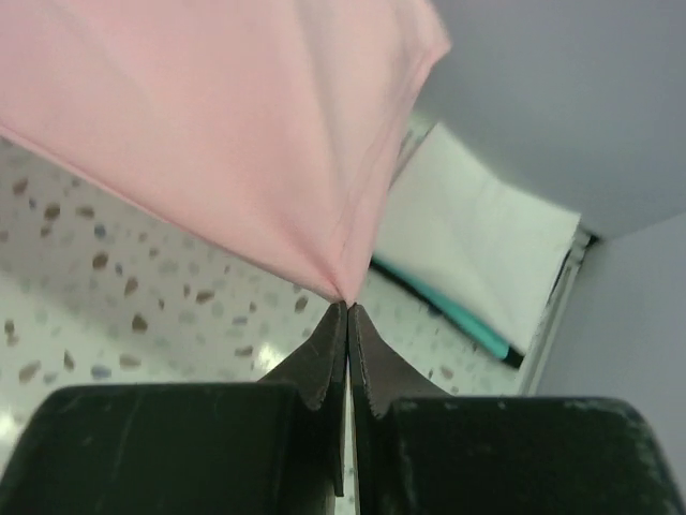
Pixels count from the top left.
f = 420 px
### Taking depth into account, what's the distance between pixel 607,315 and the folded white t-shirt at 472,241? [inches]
8.8

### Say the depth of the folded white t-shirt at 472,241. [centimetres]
50.3

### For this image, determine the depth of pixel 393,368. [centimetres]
8.8

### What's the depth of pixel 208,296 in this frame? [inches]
18.0

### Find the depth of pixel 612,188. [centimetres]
57.3

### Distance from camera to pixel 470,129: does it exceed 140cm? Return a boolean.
false

